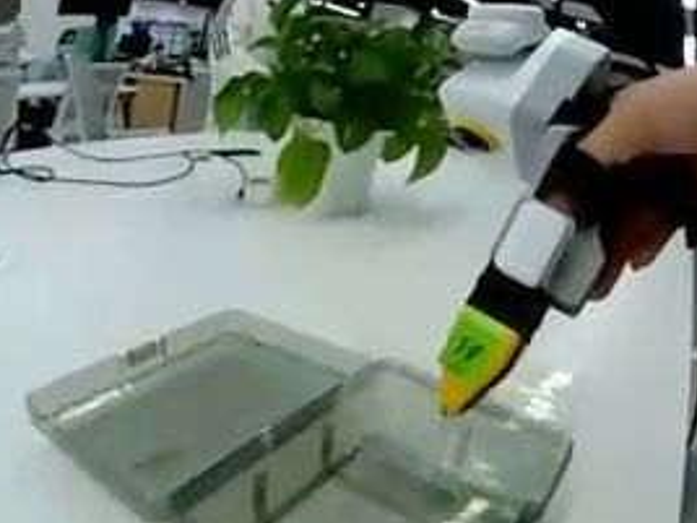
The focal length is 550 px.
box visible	YES
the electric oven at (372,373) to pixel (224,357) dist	not visible
